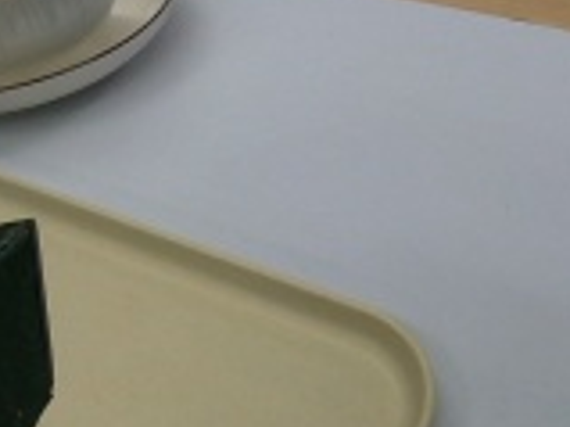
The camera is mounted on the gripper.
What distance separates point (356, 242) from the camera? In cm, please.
29.2cm.
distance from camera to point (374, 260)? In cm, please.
28.5cm.
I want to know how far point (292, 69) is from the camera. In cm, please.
38.0cm.
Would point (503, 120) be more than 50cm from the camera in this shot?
No.
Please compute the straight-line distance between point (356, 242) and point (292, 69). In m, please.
0.121m.
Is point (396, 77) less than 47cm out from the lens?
Yes.
